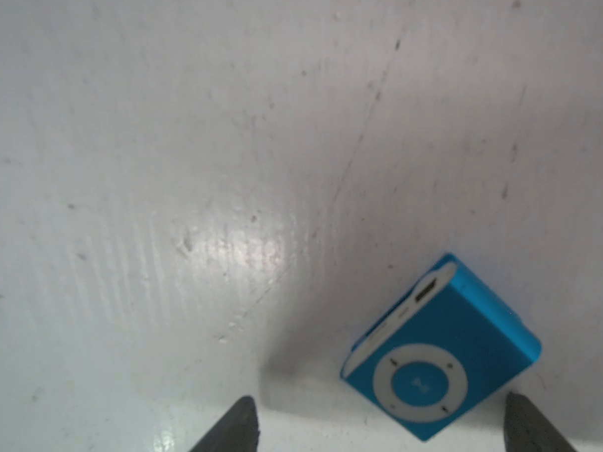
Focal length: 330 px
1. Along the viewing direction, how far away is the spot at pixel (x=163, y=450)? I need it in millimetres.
124
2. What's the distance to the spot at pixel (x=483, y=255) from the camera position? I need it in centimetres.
7.8
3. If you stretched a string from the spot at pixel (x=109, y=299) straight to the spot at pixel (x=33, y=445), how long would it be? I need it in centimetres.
6.8
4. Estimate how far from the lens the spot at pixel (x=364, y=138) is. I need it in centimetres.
7.6
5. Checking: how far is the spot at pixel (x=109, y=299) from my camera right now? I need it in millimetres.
107
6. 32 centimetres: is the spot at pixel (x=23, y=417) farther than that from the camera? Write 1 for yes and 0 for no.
0
